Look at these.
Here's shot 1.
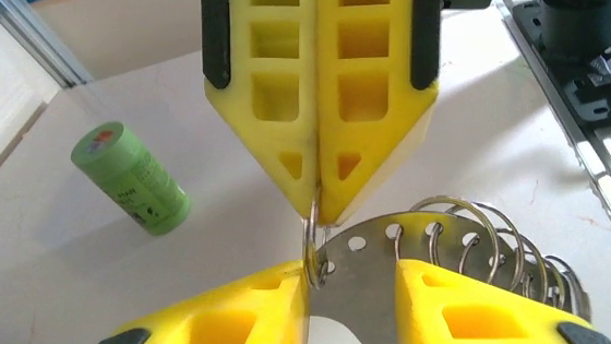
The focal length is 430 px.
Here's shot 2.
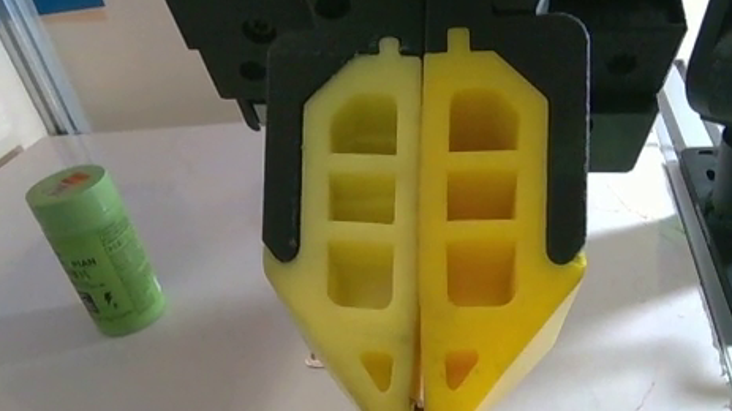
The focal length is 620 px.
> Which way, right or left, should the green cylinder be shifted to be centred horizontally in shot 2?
right
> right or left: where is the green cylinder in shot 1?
left
